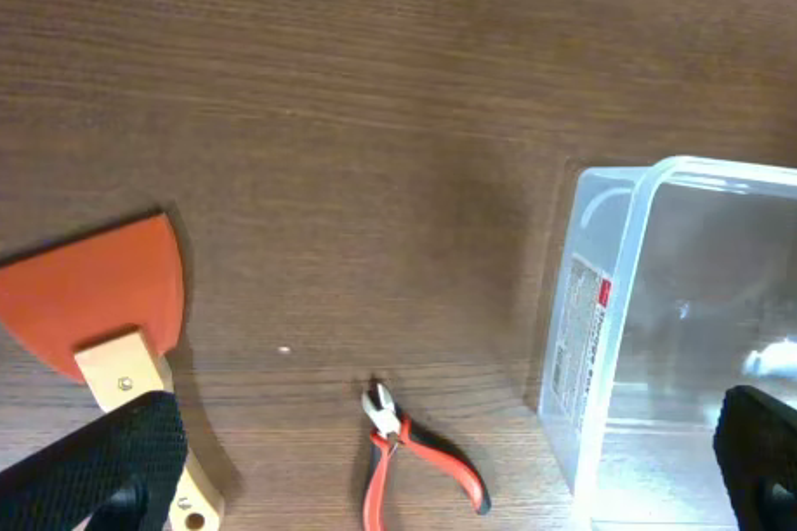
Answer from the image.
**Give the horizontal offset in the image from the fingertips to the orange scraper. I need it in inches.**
Left by 7.6 inches

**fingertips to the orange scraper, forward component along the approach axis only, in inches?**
6.8 inches

